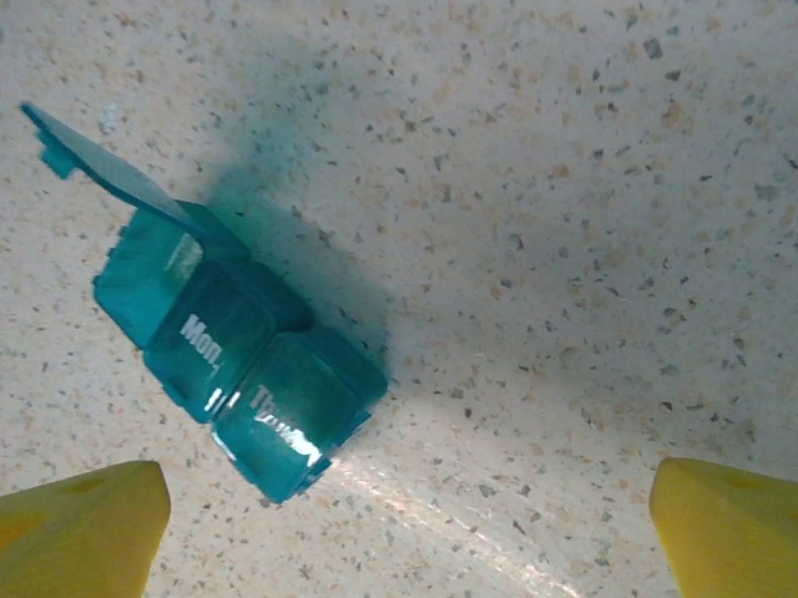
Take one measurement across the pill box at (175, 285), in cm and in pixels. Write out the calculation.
Actual span ≈ 4.1 cm
Edge pixels: (129, 336), (227, 229)
Span in the image = √((227 - 129)² + (336 - 229)²) = 145 px
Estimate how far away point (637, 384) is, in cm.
11.4
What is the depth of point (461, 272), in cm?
12.7
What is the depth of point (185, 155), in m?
0.155
